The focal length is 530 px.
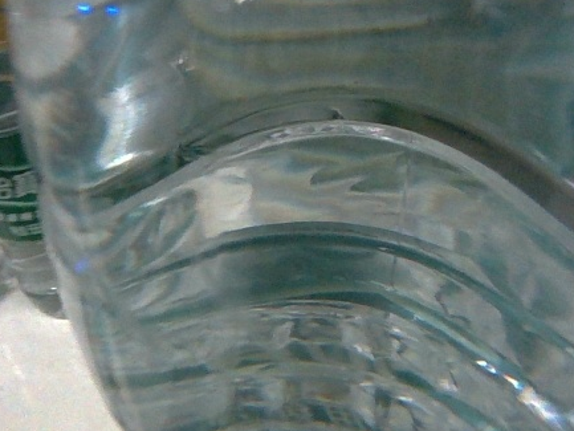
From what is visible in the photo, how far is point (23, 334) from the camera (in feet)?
0.90

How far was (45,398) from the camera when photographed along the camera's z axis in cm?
24.5

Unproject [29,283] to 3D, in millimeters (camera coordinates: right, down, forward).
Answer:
(-123, 33, 248)

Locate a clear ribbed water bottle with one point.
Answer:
(349, 296)

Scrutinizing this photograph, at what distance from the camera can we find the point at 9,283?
11.43 inches

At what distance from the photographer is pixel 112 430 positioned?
0.23 metres

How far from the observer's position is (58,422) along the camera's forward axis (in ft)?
0.77

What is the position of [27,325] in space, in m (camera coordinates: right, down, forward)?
(-0.140, 0.060, 0.279)

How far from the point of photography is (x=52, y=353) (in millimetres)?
265

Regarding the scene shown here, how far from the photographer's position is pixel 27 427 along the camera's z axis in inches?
9.20

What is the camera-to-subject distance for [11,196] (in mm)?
213
